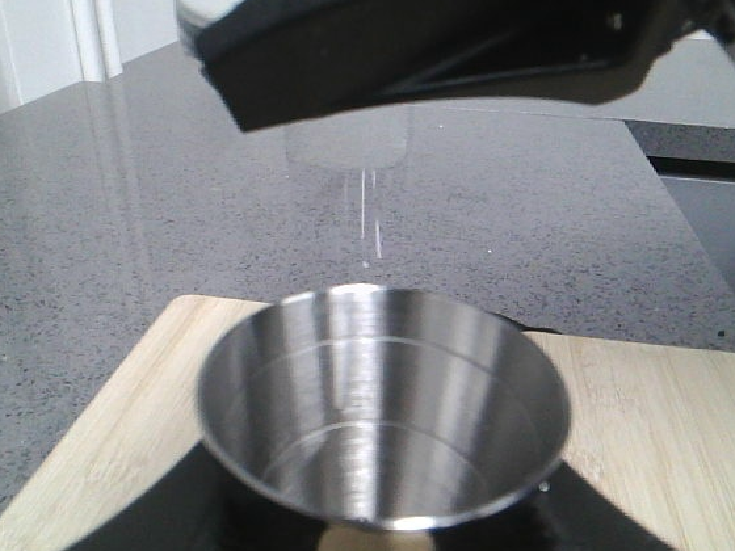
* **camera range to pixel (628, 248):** 43.6 cm
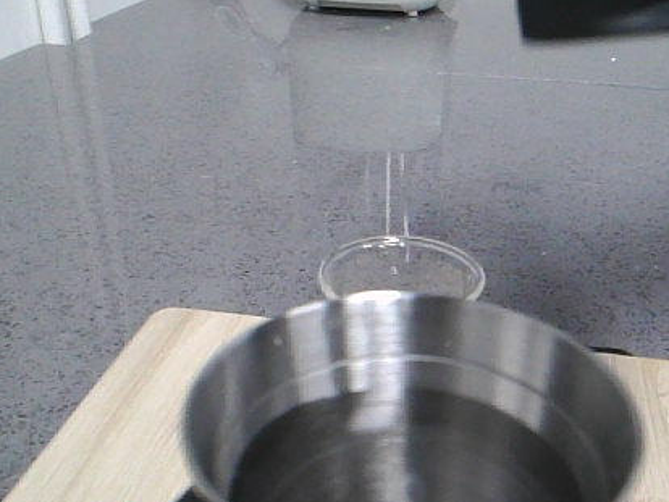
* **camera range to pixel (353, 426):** 11.6 cm
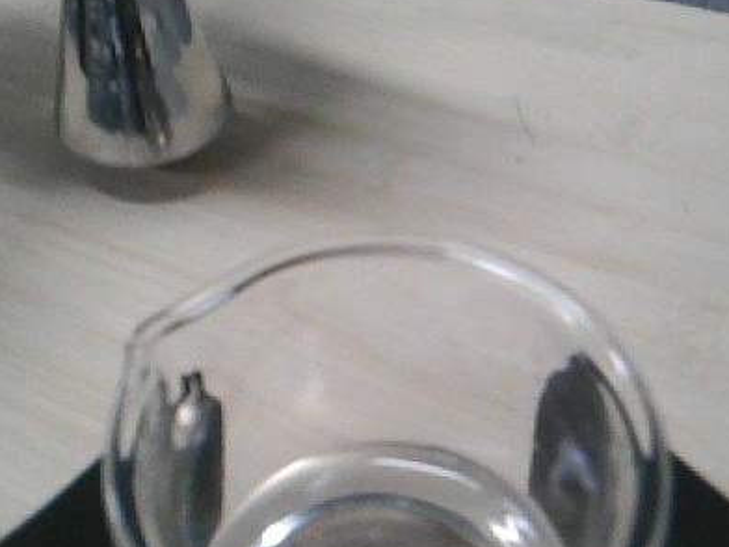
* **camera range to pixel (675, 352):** 17.4 cm
